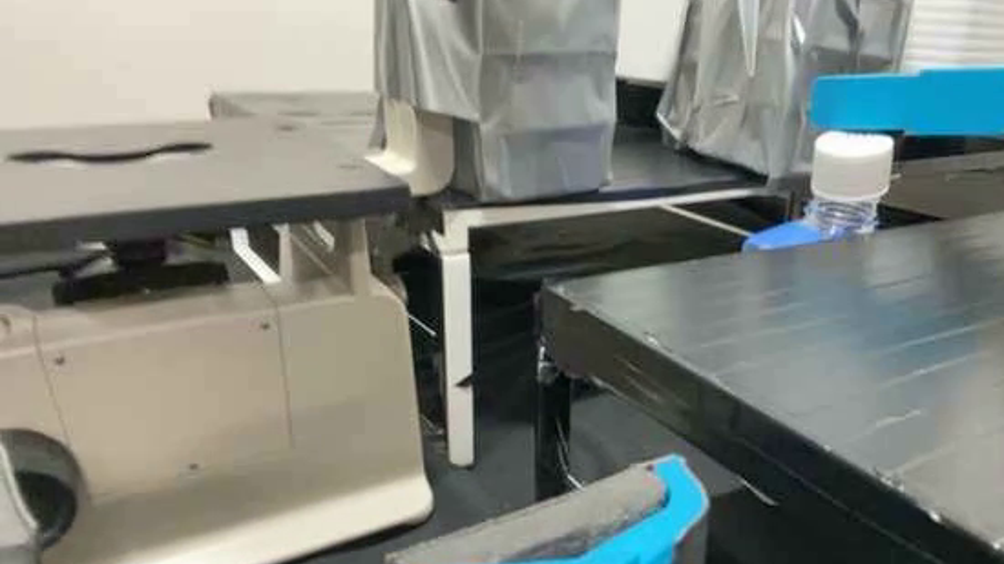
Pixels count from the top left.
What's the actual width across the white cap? 38 millimeters
